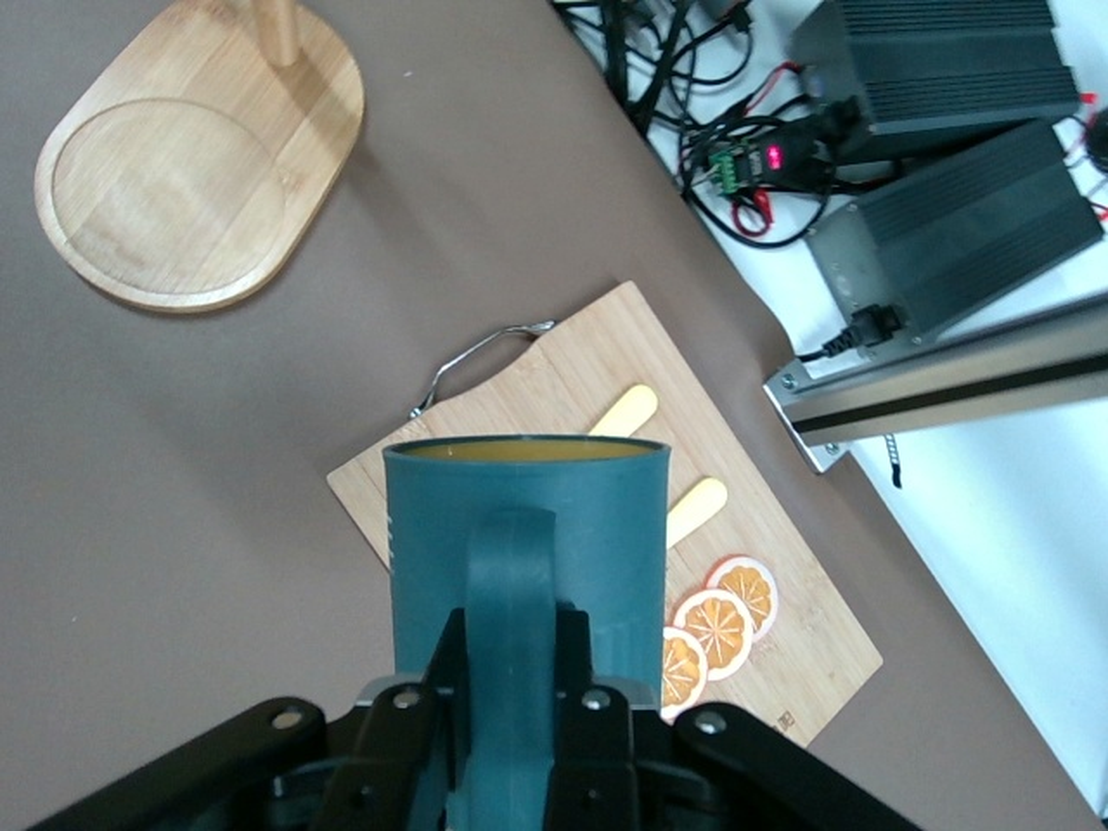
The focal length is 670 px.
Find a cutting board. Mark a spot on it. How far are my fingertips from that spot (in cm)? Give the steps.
Where the fingertips would meet: at (517, 676), depth ≈ 16.4 cm
Cutting board: at (182, 180), depth ≈ 39.0 cm
Forward = object depth − fingertip depth = 39.0 − 16.4 = 22.6 cm
Right of the fingertips ≈ -21.0 cm
Down from the fingertips ≈ -20.4 cm
Straight-line distance = √(forward² + right² + down²) = √(22.6² + (-21.0)² + (-20.4)²) = 37.0 cm
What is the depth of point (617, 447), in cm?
20.9
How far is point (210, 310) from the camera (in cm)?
39.2
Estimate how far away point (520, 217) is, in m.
0.462
